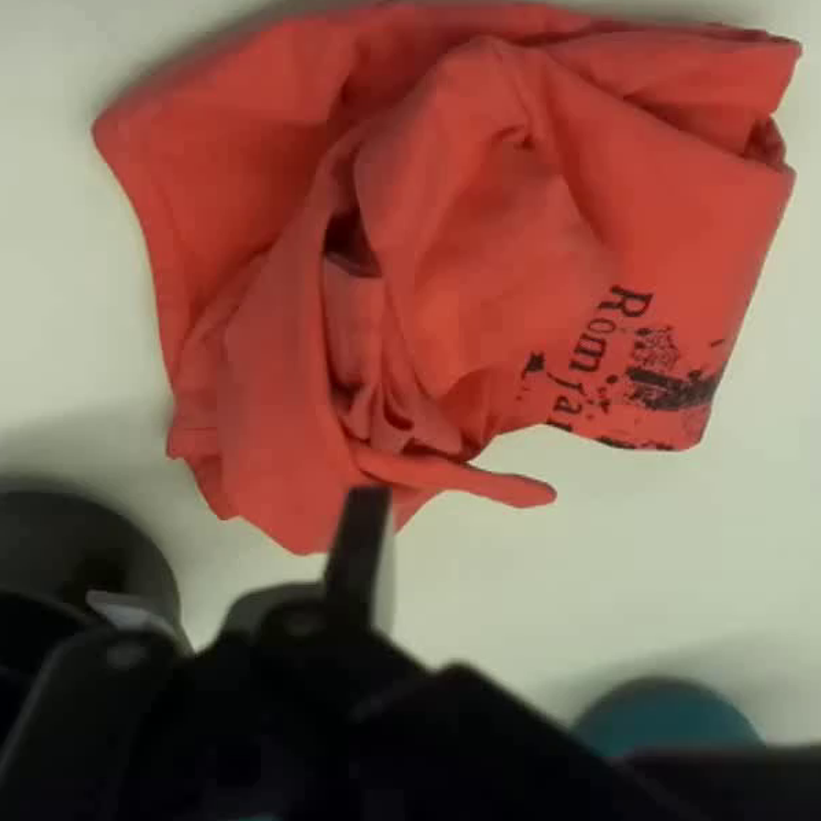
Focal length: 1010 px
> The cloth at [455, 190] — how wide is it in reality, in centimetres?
23.5 cm.
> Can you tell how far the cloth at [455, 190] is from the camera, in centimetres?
32.6 cm.
